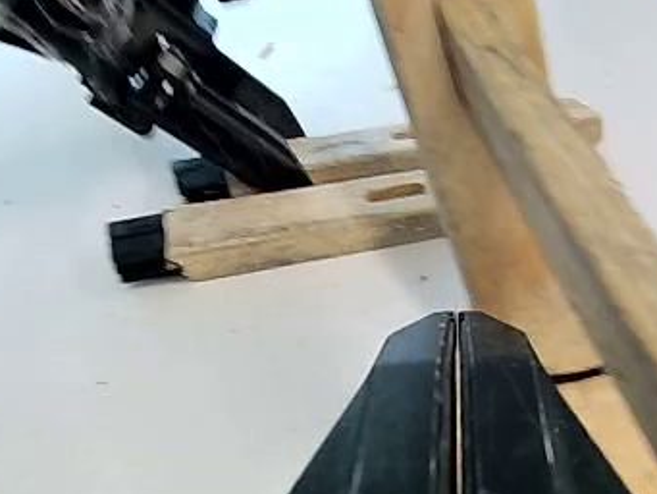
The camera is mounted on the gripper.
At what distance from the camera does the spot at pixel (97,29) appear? Roughly 29.5 centimeters from the viewpoint.
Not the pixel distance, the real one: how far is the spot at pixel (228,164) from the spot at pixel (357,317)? About 11.5 centimeters.
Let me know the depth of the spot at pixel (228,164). Its depth is about 32.5 centimeters.
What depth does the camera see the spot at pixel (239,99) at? About 32.9 centimeters.
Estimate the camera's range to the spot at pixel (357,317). That's 26.0 centimeters.
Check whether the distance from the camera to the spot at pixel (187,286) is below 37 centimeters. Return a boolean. True
